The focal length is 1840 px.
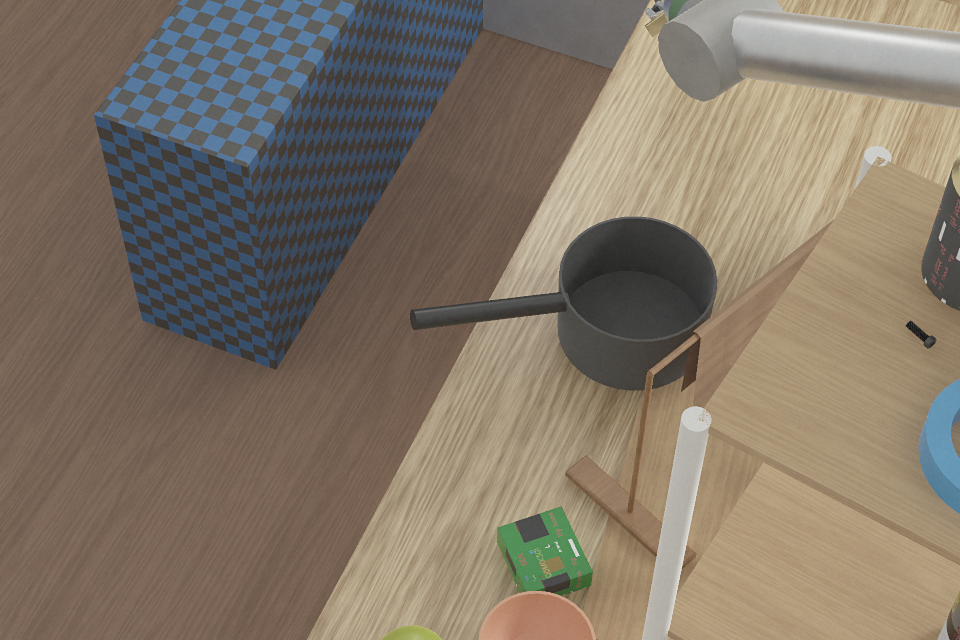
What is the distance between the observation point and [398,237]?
2.989 m

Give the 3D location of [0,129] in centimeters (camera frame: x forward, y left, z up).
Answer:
(312.1, 81.5, 32.4)

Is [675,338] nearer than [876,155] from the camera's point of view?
No

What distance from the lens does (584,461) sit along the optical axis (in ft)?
6.332

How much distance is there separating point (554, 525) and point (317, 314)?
110.7 cm

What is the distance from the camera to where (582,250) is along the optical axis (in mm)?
2027

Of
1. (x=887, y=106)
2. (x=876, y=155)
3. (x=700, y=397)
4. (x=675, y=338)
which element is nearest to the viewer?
(x=876, y=155)

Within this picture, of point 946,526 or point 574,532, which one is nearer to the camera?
point 946,526

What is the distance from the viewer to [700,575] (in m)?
1.513

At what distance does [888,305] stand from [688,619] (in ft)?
1.109

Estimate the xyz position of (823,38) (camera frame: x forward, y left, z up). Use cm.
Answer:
(189.5, -35.4, 29.0)

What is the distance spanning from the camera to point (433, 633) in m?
1.764

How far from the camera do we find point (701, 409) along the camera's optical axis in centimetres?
124.6

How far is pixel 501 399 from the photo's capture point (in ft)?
6.539

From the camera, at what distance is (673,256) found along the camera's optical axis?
6.716ft

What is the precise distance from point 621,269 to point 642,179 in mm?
147
